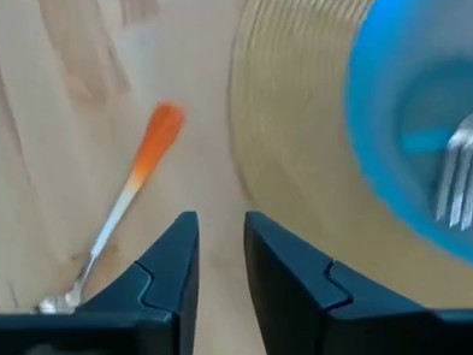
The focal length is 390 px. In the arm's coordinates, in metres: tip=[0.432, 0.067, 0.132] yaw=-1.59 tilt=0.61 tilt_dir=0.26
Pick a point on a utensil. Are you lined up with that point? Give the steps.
Utensil: at (165, 124)
Spot straight below the gripper: (252, 245)
Gap right in the image ≈ -0.056 m
Gap up in the image ≈ 0.080 m
Image right, in the arm's axes = (cos(yaw), sin(yaw)) = (cos(-1.59), sin(-1.59)) = (-0.019, -1.000)
Image up, in the arm's axes = (-sin(yaw), cos(yaw)) = (1.000, -0.019)
Move = gap right × image right + gap up × image up = -0.056 × (-0.019, -1.000) + 0.080 × (1.000, -0.019) = (0.081, 0.054) m
New position = tip + move = (0.432, 0.067) + (0.081, 0.054) = (0.513, 0.121) m
Distance to move = √(0.081² + 0.054²) = 0.097 m
Lined up (within 0.02 m)? 0.097 ≥ 0.02, so no
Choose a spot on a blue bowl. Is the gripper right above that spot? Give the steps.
Blue bowl: at (451, 23)
Spot straight below the gripper: (252, 245)
Gap right in the image ≈ 0.124 m
Gap up in the image ≈ 0.129 m
Image right, in the arm's axes = (cos(yaw), sin(yaw)) = (cos(-1.59), sin(-1.59)) = (-0.019, -1.000)
Image up, in the arm's axes = (-sin(yaw), cos(yaw)) = (1.000, -0.019)
Move = gap right × image right + gap up × image up = 0.124 × (-0.019, -1.000) + 0.129 × (1.000, -0.019) = (0.127, -0.126) m
New position = tip + move = (0.432, 0.067) + (0.127, -0.126) = (0.559, -0.059) m
Distance to move = √(0.127² + (-0.126)²) = 0.179 m
Lined up (within 0.02 m)? 0.179 ≥ 0.02, so no
